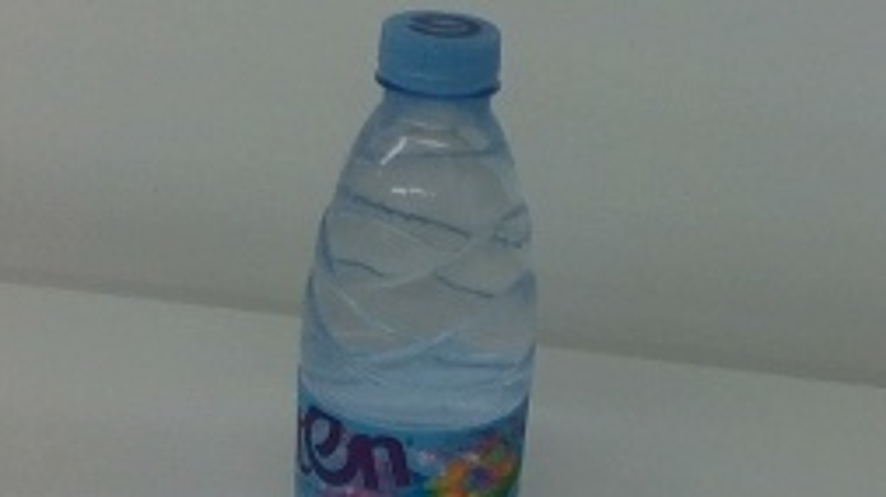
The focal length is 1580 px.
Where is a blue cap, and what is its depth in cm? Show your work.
Location: (435, 47)
Endpoints: (379, 54), (499, 54)
Size in pixels = 499 - 379 = 120 px
Real size ≈ 3.0 cm
Distance = focal length × real size / size in pixels = 1580 × 3.0 / 120 = 39.5 cm
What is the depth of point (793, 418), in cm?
57.9
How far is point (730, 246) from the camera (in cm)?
65.0
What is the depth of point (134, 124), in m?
0.648
